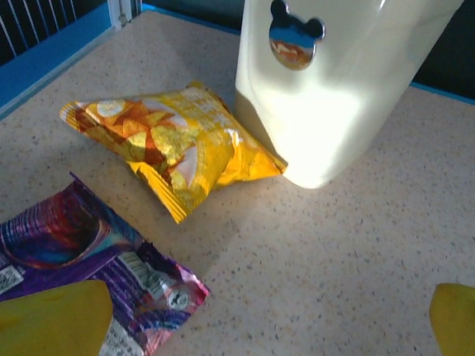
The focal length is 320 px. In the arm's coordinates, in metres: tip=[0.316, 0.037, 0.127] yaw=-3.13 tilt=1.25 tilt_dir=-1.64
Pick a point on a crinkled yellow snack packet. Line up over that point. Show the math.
Crinkled yellow snack packet: pixel (173, 146)
Where the gripper would land: below the image
Gap right in the image ≈ -0.053 m
Gap up in the image ≈ 0.135 m
Image right, in the arm's axes = (cos(yaw), sin(yaw)) = (cos(-3.13), sin(-3.13)) = (-1.000, -0.012)
Image up, in the arm's axes = (-sin(yaw), cos(yaw)) = (0.012, -1.000)
Move = gap right × image right + gap up × image up = -0.053 × (-1.000, -0.012) + 0.135 × (0.012, -1.000) = (0.055, -0.134) m
Goal = tip + move = (0.316, 0.037) + (0.055, -0.134) = (0.371, -0.097) m
Distance to move = √(0.055² + (-0.134)²) = 0.145 m
Lined up to begin with (within 0.02 m)? 0.145 ≥ 0.02, so no
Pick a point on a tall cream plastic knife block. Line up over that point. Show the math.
Tall cream plastic knife block: pixel (330, 76)
Where the gripper would land: below the image
Gap right in the image ≈ 0.045 m
Gap up in the image ≈ 0.165 m
Image right, in the arm's axes = (cos(yaw), sin(yaw)) = (cos(-3.13), sin(-3.13)) = (-1.000, -0.012)
Image up, in the arm's axes = (-sin(yaw), cos(yaw)) = (0.012, -1.000)
Move = gap right × image right + gap up × image up = 0.045 × (-1.000, -0.012) + 0.165 × (0.012, -1.000) = (-0.043, -0.166) m
Goal = tip + move = (0.316, 0.037) + (-0.043, -0.166) = (0.273, -0.129) m
Distance to move = √((-0.043)² + (-0.166)²) = 0.171 m
Lined up to begin with (within 0.02 m)? 0.171 ≥ 0.02, so no
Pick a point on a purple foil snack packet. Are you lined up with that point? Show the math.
Purple foil snack packet: pixel (73, 258)
Where the gripper would land: below the image
Gap right in the image ≈ -0.092 m
Gap up in the image ≈ 0.053 m
Image right, in the arm's axes = (cos(yaw), sin(yaw)) = (cos(-3.13), sin(-3.13)) = (-1.000, -0.012)
Image up, in the arm's axes = (-sin(yaw), cos(yaw)) = (0.012, -1.000)
Move = gap right × image right + gap up × image up = -0.092 × (-1.000, -0.012) + 0.053 × (0.012, -1.000) = (0.093, -0.052) m
Goal = tip + move = (0.316, 0.037) + (0.093, -0.052) = (0.409, -0.015) m
Distance to move = √(0.093² + (-0.052)²) = 0.107 m
Lined up (within 0.02 m)? 0.107 ≥ 0.02, so no
